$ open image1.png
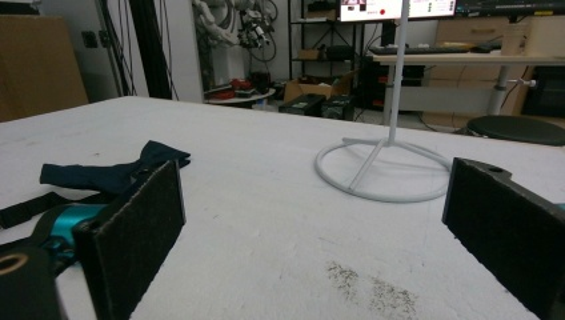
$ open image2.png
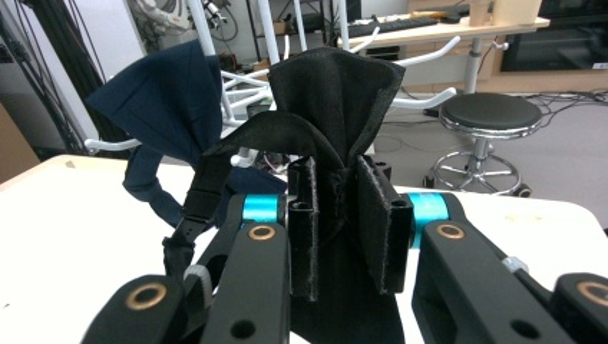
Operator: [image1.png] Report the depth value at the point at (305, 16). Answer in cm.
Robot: About 307 cm.
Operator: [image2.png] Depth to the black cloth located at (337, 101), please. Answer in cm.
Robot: About 10 cm.
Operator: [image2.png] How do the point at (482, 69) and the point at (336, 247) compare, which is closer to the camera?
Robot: Closer: the point at (336, 247)
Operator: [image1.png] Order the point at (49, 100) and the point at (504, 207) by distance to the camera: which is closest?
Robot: The point at (504, 207) is closer to the camera.
